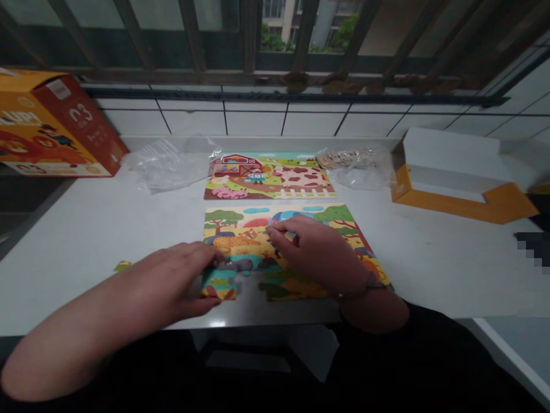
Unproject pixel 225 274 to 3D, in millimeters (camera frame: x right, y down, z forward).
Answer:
(-71, 130, 255)

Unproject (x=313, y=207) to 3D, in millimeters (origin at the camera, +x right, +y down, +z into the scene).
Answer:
(81, 4, 412)

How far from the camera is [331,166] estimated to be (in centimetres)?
50.9

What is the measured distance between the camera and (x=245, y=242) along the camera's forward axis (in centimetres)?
33.5

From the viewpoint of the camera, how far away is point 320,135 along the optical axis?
52.8cm

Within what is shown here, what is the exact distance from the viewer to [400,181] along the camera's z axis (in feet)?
1.482

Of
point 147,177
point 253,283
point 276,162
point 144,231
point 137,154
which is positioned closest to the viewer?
point 253,283

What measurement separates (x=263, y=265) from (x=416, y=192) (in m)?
0.365

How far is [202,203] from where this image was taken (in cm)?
38.4

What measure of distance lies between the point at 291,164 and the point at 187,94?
12.44 inches

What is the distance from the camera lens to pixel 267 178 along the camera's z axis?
46.4 cm

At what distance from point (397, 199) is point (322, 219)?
18.5 cm

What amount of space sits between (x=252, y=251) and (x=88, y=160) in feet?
1.410

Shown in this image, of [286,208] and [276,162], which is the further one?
[276,162]

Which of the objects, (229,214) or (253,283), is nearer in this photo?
(253,283)

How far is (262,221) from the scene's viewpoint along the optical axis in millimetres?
370

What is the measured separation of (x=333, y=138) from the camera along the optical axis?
1.756 feet

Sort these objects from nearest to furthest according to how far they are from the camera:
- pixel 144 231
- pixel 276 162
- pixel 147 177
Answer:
pixel 144 231, pixel 147 177, pixel 276 162

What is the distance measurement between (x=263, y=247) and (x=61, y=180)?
0.518m

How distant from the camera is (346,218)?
405 millimetres

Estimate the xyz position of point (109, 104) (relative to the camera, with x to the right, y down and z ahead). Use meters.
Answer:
(-0.370, -0.303, 0.372)

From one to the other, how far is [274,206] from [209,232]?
152mm

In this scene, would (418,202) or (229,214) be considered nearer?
(229,214)
